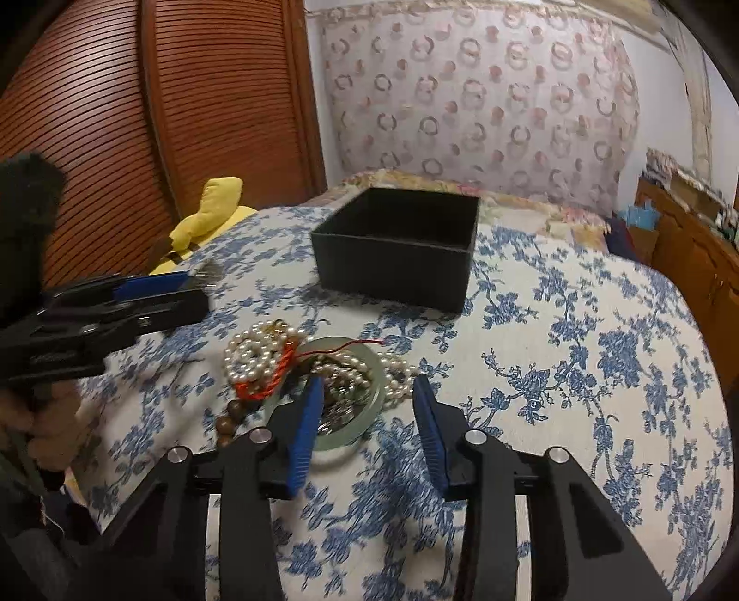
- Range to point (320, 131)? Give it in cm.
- 192.3 centimeters
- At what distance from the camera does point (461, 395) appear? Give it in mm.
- 165 millimeters
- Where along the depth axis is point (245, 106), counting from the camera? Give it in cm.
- 80.4 centimeters
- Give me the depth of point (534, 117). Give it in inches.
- 51.9 inches
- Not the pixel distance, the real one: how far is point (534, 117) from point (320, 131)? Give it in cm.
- 160.4 centimeters
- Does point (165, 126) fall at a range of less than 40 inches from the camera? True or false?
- true
